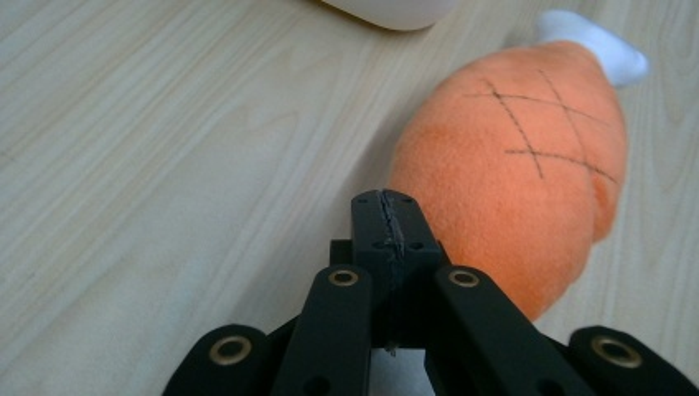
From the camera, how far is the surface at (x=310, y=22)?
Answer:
186 millimeters
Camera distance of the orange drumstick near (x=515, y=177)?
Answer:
94 millimeters
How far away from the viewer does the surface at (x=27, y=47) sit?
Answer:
163 millimeters
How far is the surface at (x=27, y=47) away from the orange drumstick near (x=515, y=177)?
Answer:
213 millimeters
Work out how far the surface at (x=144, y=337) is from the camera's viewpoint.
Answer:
123 millimeters
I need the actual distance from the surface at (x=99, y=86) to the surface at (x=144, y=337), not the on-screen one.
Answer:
112 millimeters
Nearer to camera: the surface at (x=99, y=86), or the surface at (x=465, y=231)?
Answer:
The surface at (x=465, y=231)
